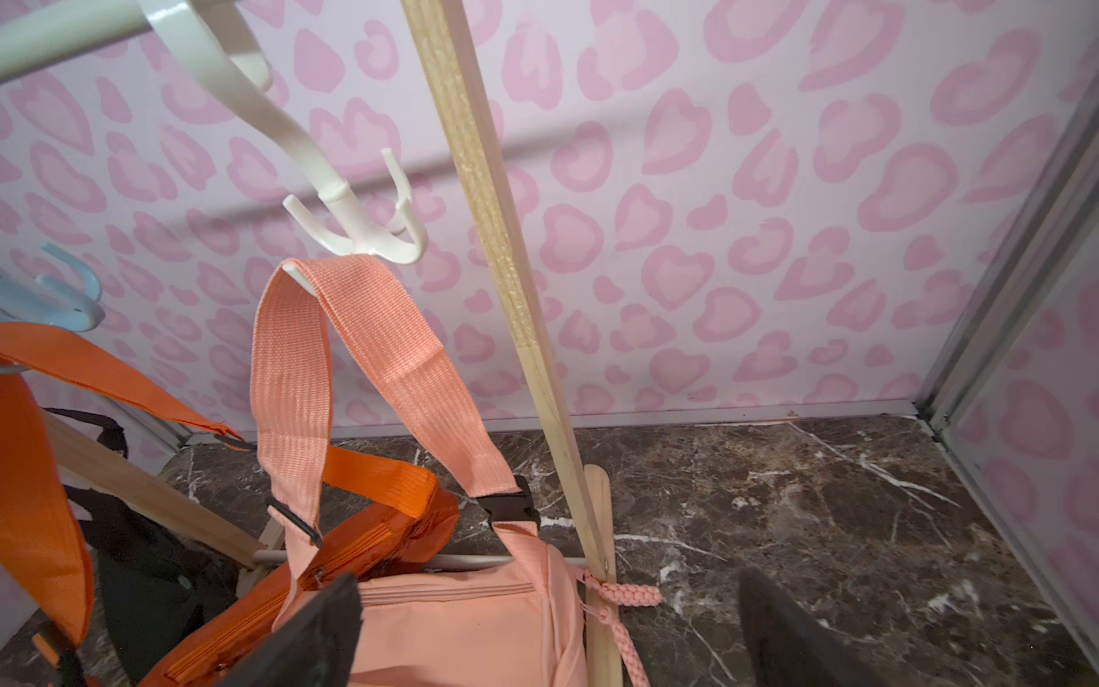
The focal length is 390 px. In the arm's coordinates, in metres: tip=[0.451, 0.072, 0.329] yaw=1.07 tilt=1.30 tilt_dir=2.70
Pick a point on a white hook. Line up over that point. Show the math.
White hook: at (208, 39)
Spot straight below the gripper: below the image
Offset right in the image ≈ -0.088 m
Offset up in the image ≈ 0.110 m
Image right, in the arm's axes = (cos(yaw), sin(yaw)) = (cos(1.07), sin(1.07)) = (0.480, 0.877)
Image up, in the arm's axes = (-sin(yaw), cos(yaw)) = (-0.877, 0.480)
Move = offset right × image right + offset up × image up = -0.088 × (0.480, 0.877) + 0.110 × (-0.877, 0.480) = (-0.139, -0.024) m
Goal = tip + move = (0.451, 0.072) + (-0.139, -0.024) = (0.312, 0.048) m
Length of the move = √((-0.139)² + (-0.024)²) = 0.141 m
Lined up to begin with (within 0.02 m)? 0.141 ≥ 0.02, so no
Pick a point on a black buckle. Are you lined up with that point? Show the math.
Black buckle: at (509, 506)
Spot straight below the gripper: below the image
Offset right in the image ≈ -0.074 m
Offset up in the image ≈ 0.106 m
Image right, in the arm's axes = (cos(yaw), sin(yaw)) = (cos(1.07), sin(1.07)) = (0.480, 0.877)
Image up, in the arm's axes = (-sin(yaw), cos(yaw)) = (-0.877, 0.480)
Move = offset right × image right + offset up × image up = -0.074 × (0.480, 0.877) + 0.106 × (-0.877, 0.480) = (-0.128, -0.014) m
Goal = tip + move = (0.451, 0.072) + (-0.128, -0.014) = (0.323, 0.058) m
Length of the move = √((-0.128)² + (-0.014)²) = 0.129 m
Lined up (within 0.02 m)? 0.129 ≥ 0.02, so no
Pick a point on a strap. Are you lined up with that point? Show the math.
Strap: at (395, 347)
Spot straight below the gripper: below the image
Offset right in the image ≈ -0.090 m
Offset up in the image ≈ 0.112 m
Image right, in the arm's axes = (cos(yaw), sin(yaw)) = (cos(1.07), sin(1.07)) = (0.480, 0.877)
Image up, in the arm's axes = (-sin(yaw), cos(yaw)) = (-0.877, 0.480)
Move = offset right × image right + offset up × image up = -0.090 × (0.480, 0.877) + 0.112 × (-0.877, 0.480) = (-0.141, -0.025) m
Goal = tip + move = (0.451, 0.072) + (-0.141, -0.025) = (0.310, 0.047) m
Length of the move = √((-0.141)² + (-0.025)²) = 0.143 m
Lined up (within 0.02 m)? 0.143 ≥ 0.02, so no
